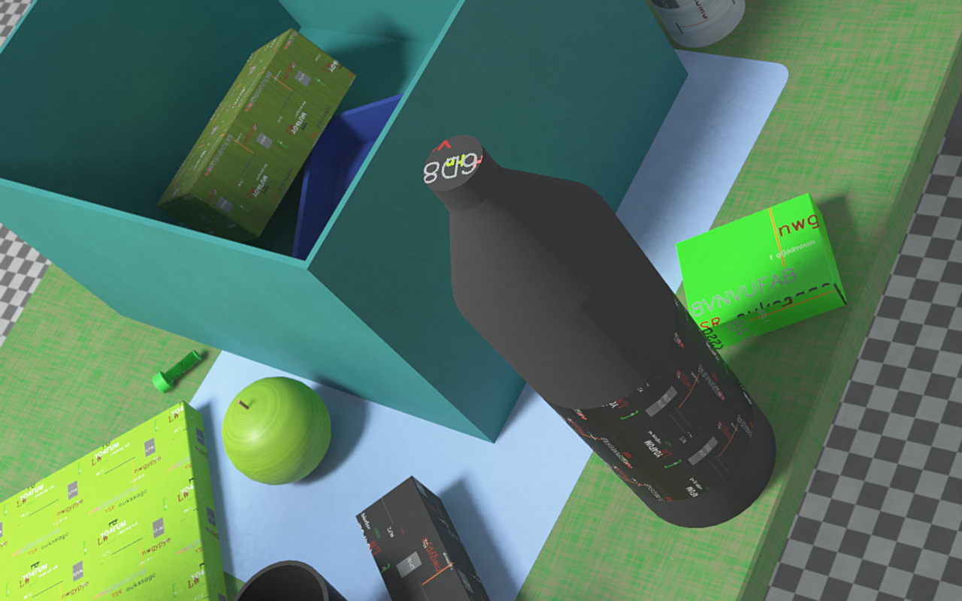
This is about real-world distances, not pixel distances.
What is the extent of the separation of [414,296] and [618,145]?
0.210 metres

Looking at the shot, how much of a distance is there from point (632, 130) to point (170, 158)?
410 millimetres

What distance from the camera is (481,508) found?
3.105 ft

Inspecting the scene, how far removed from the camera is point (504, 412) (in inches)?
38.16

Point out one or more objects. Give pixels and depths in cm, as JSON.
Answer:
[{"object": "box", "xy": [760, 273], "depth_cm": 90.3}]

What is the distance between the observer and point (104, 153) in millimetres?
1168

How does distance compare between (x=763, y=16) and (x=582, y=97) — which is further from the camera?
(x=763, y=16)

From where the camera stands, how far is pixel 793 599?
5.892 ft

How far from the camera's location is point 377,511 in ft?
3.068

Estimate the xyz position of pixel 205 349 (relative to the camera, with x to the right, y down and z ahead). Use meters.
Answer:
(-0.212, 0.038, 1.148)

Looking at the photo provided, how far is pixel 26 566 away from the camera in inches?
42.70

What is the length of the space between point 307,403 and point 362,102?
12.16 inches

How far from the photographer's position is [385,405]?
1.025 m

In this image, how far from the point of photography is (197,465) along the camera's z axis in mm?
1065

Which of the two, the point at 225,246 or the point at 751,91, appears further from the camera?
the point at 751,91

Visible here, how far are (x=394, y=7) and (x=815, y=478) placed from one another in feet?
3.137

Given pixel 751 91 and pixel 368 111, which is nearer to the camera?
pixel 751 91

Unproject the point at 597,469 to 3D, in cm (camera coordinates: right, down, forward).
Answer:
(7.2, 10.4, 92.0)
